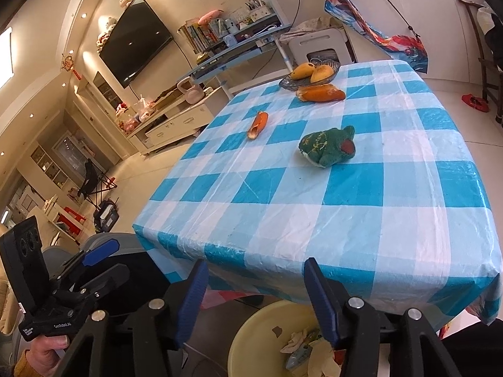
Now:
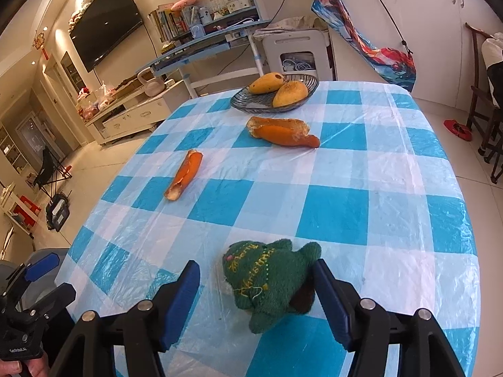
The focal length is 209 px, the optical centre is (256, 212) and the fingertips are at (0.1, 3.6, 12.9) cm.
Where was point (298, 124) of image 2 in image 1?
[330, 86]
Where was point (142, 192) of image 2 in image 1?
[223, 143]
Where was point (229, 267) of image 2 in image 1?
[303, 144]
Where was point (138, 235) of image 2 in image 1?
[226, 163]
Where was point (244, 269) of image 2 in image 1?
[312, 140]
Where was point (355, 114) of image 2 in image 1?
[367, 80]
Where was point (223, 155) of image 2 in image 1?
[282, 113]
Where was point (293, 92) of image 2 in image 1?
[324, 72]
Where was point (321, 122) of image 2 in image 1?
[346, 87]
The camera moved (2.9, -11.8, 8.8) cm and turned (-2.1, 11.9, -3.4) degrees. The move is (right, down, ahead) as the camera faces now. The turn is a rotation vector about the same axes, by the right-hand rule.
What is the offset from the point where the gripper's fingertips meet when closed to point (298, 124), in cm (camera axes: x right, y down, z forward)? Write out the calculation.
In image 1: (330, 86)
Lens distortion: too large to triangulate
Depth ≈ 21.1 cm
Right of the camera ≈ 4.7 cm
Down from the camera ≈ -9.7 cm
From the fingertips = (right, down, depth) − fingertips = (4.7, -9.7, 21.1) − (0.1, 3.6, 12.9) = (4.6, -13.3, 8.2) cm
Would the fingertips close on that exact spot? no
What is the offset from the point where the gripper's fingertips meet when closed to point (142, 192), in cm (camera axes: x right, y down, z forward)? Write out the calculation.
In image 1: (223, 143)
Lens distortion: large, but it mostly cancels out here
Corrected for the turn = (223, 143) rotated by (2.1, -11.9, 3.4) degrees = (180, 127)
Disparity in y = 127 − 192 = -65 px
Pixels from centre = 127 − 212 = -85 px
Depth = (focal length × move down − pixels from centre × move ahead) / disparity = (209 × (-11.8) − (-85) × 8.8) / (-65) = (-2466.2 − (-748)) / (-65) = -1718.2 / (-65) = 26.4 cm
Right of the camera ≈ -16.1 cm
Down from the camera ≈ -2.8 cm
From the fingertips = (right, down, depth) − fingertips = (-16.1, -2.8, 26.4) − (0.1, 3.6, 12.9) = (-16.2, -6.4, 13.5) cm
Would the fingertips close on that exact spot? no
